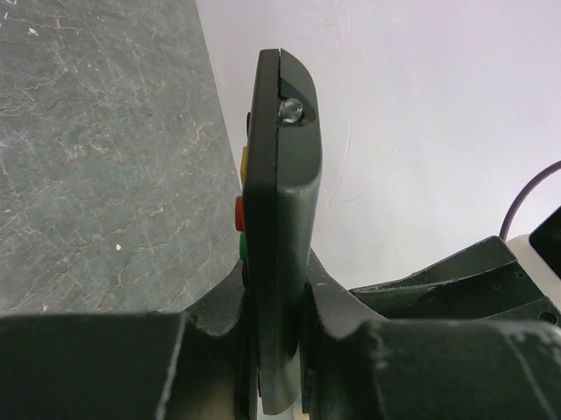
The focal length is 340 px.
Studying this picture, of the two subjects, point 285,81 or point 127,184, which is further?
point 127,184

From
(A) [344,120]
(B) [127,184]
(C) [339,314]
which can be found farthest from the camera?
(A) [344,120]

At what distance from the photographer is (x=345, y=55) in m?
0.76

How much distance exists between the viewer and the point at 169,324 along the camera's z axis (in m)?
0.03

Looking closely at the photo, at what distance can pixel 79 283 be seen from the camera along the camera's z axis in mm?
282

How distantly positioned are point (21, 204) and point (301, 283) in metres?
0.26

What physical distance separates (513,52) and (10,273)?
35.06 inches

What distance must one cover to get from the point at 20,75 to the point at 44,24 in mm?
73

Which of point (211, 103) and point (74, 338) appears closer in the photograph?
point (74, 338)

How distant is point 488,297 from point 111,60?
1.460 ft

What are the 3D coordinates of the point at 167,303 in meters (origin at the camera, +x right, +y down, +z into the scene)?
(-0.139, 0.109, 0.403)

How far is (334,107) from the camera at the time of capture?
2.535 ft

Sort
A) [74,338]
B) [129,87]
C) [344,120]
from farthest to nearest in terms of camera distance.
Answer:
1. [344,120]
2. [129,87]
3. [74,338]

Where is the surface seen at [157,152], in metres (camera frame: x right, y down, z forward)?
(-0.171, -0.077, 0.455)

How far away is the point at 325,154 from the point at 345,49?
234mm

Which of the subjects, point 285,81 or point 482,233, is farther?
point 482,233

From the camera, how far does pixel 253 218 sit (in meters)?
0.06

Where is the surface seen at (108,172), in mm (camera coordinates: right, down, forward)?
(-182, -39, 349)

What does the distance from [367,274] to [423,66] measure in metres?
0.48

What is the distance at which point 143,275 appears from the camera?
0.37m

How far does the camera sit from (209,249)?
1.798ft

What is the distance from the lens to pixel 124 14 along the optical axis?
0.45 m

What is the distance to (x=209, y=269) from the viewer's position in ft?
1.75
